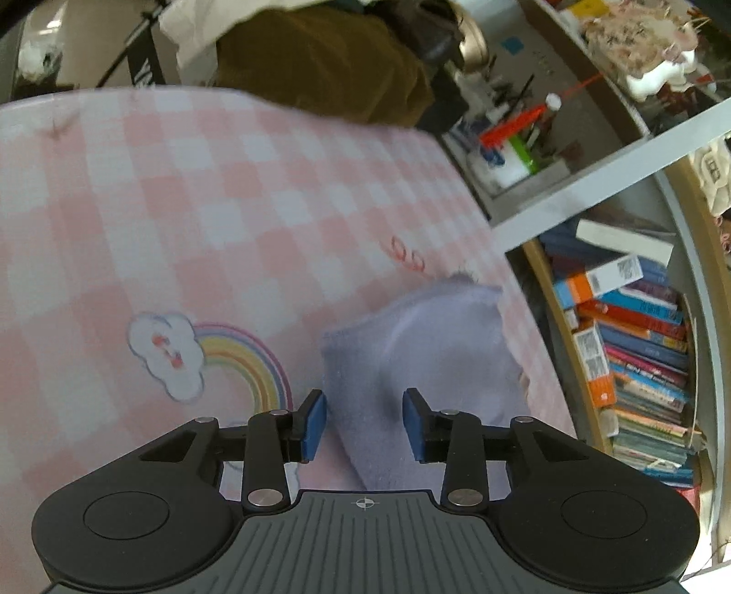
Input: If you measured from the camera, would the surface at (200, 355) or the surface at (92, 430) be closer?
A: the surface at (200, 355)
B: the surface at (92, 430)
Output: B
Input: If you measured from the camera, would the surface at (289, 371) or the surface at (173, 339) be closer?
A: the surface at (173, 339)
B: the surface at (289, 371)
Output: A
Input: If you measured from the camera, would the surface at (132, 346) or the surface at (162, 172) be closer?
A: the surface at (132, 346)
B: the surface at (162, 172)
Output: A
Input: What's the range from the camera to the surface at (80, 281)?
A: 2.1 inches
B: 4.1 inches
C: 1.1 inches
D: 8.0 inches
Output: B
